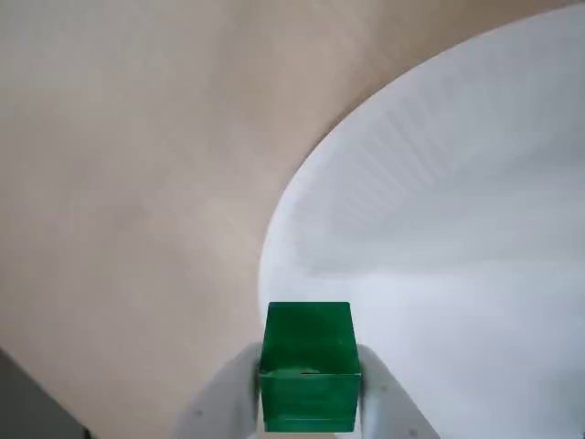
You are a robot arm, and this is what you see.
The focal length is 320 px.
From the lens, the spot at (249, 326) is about 18.5cm away.
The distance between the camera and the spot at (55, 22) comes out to 14.3cm.
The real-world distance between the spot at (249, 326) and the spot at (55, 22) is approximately 17.8cm.
